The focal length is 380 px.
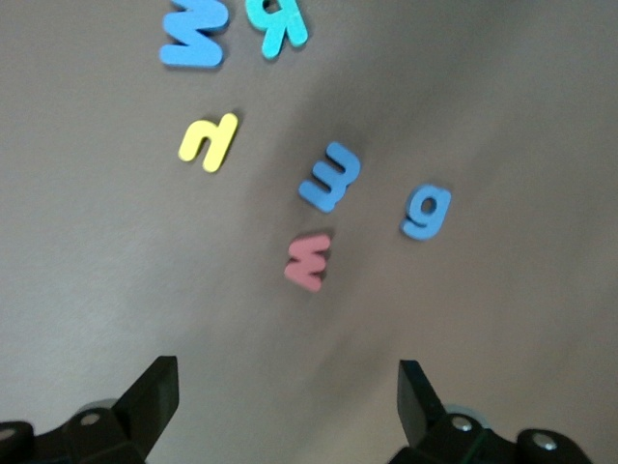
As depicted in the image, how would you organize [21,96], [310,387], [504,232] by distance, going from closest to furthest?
[21,96], [504,232], [310,387]

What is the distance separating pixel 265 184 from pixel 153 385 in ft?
0.42

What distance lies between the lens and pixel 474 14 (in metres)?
0.21

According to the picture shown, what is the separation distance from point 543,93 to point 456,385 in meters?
0.20

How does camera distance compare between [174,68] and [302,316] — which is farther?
[302,316]

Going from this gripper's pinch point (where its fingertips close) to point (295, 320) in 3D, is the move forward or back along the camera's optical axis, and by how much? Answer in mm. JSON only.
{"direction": "forward", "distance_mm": 84}

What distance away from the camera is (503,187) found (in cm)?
23.5

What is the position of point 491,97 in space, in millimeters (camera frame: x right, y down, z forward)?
(106, -82, 219)

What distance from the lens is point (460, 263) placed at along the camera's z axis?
247 mm

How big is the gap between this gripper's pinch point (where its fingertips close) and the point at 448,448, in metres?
0.08

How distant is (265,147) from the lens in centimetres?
21.7

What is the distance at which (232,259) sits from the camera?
0.23 m

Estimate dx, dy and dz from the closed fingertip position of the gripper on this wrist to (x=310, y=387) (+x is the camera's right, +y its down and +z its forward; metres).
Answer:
(0.009, 0.044, 0.099)

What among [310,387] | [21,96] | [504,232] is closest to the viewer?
[21,96]

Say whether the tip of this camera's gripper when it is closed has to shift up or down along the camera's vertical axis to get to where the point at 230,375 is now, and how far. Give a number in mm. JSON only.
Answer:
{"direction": "down", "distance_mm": 33}

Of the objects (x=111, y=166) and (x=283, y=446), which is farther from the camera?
(x=283, y=446)

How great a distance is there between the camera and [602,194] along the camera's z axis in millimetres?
241

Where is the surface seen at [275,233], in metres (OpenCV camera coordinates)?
(-0.022, -0.002, 0.231)

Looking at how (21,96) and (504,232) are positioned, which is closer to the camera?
(21,96)

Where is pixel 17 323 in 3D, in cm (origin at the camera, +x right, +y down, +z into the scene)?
(-18.5, 5.5, 23.4)

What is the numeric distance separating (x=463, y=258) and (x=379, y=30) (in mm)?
148

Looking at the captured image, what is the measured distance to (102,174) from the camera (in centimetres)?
21.4

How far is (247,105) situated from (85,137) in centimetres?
9.2

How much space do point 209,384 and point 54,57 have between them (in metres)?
0.21

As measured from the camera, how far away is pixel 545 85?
22.0cm

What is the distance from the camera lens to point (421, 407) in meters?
0.12

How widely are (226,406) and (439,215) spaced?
19.5 centimetres
